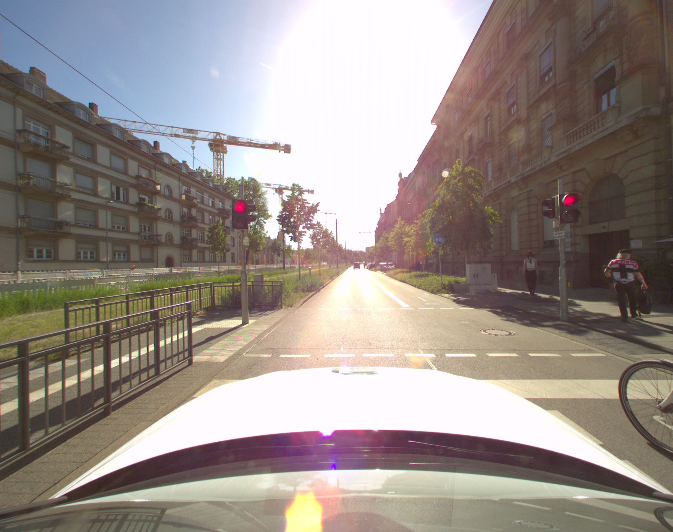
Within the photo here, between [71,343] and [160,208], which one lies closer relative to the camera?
[71,343]

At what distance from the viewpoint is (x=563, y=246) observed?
13.2m

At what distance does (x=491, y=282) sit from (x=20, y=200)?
33.1 m

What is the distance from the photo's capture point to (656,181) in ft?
29.1

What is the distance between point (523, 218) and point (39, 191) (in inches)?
1380

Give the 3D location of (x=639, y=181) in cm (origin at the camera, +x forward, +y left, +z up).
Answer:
(934, -1096, 298)

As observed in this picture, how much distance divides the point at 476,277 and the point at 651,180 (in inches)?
280

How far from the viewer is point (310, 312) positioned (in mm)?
8920

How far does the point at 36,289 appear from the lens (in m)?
12.8

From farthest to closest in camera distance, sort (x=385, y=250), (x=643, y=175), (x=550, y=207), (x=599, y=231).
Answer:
1. (x=385, y=250)
2. (x=599, y=231)
3. (x=643, y=175)
4. (x=550, y=207)

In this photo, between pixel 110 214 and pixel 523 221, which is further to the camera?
pixel 110 214

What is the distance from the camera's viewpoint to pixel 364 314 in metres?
8.42

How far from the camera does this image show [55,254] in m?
24.4

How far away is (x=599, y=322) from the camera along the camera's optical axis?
20.7ft

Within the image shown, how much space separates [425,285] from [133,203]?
33463 mm

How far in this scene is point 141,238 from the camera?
34.0 metres

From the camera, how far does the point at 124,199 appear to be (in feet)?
104

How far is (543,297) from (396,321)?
24.0ft

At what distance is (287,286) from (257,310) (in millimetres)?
4032

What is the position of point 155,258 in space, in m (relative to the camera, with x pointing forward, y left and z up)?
(35.73, 22.45, 0.89)

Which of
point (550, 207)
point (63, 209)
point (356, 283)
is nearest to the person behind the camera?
point (550, 207)

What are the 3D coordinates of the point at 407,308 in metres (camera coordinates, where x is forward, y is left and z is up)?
(9.41, -2.50, -1.44)

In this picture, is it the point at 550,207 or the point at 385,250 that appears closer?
the point at 550,207
